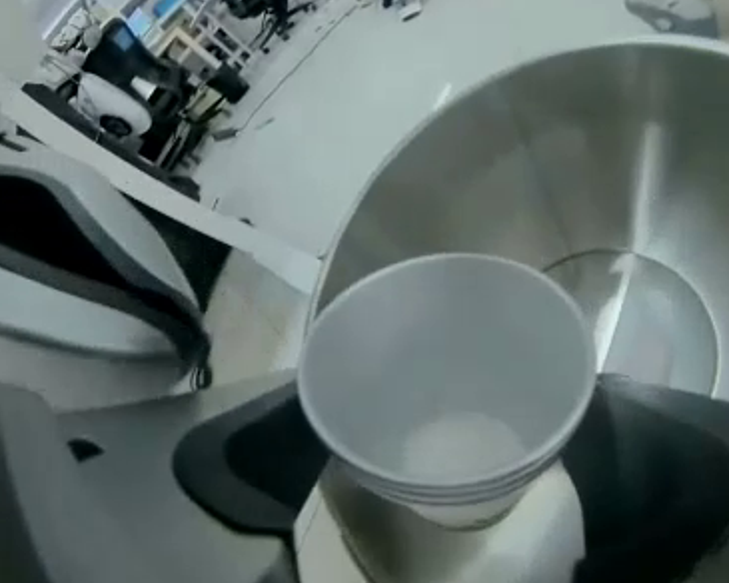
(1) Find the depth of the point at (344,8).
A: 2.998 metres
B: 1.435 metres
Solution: B
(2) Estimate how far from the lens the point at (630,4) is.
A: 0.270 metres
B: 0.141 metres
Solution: A
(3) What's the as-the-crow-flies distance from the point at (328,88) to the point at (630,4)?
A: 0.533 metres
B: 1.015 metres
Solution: B
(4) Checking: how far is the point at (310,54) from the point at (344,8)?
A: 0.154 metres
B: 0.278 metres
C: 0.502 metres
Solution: C
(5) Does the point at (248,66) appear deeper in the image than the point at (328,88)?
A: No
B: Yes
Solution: B
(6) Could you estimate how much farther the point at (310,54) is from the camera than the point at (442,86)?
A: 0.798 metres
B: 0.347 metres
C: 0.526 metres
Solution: A
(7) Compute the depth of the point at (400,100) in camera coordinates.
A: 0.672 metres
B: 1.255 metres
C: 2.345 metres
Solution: A
